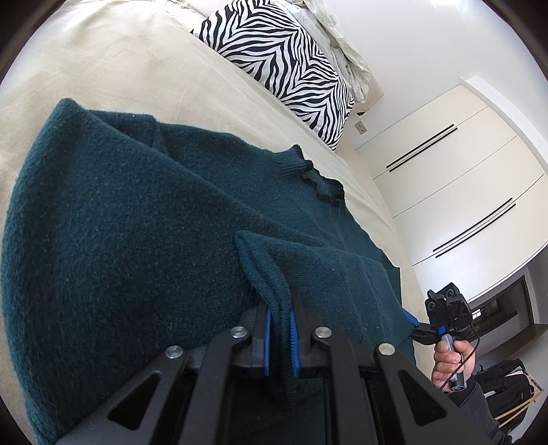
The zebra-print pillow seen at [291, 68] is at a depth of 0.432 m.
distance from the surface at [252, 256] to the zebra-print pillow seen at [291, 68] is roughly 0.568 m
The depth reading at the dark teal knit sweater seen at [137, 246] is 0.064 m.
